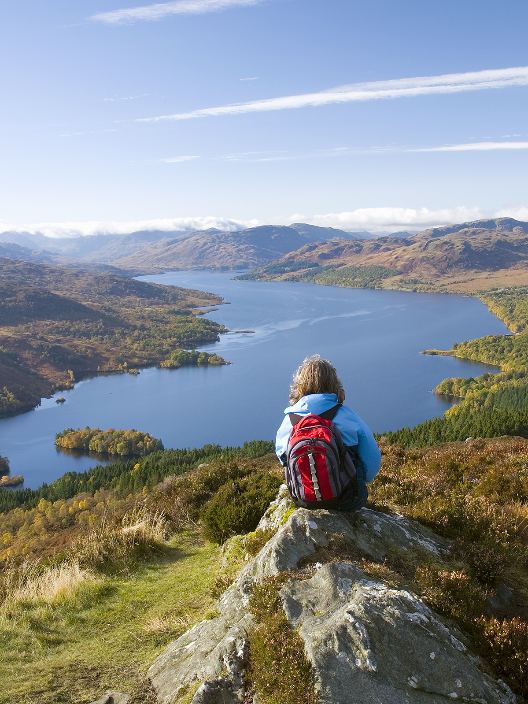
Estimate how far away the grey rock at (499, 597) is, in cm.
405.9
